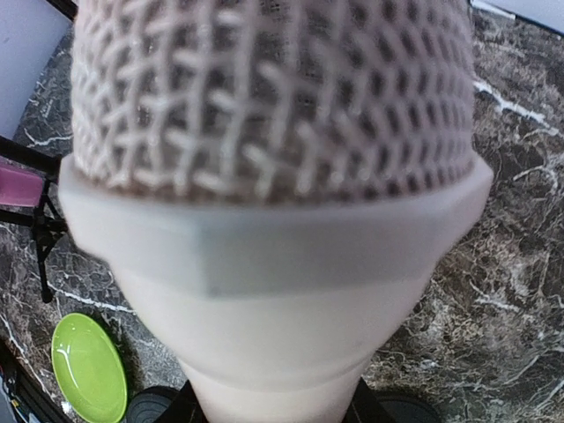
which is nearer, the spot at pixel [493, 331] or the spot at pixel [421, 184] spot at pixel [421, 184]
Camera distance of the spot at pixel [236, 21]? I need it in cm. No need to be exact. 3
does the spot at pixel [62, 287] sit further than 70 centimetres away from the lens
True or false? false
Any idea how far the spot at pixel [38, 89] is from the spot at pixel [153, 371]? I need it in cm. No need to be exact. 68
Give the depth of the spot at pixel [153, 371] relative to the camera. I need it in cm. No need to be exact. 8
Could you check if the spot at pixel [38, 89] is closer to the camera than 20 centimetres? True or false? false
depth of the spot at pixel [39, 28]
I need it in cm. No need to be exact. 47
